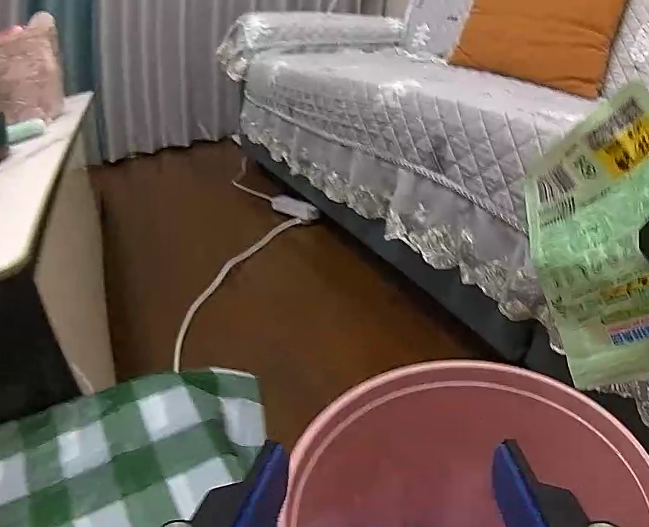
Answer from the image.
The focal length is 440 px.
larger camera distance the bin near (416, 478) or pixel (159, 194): pixel (159, 194)
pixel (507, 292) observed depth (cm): 57.4
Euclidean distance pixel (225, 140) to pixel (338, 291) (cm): 144.0
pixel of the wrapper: (621, 244)
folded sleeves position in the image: Not found.
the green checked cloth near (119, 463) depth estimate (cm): 19.8
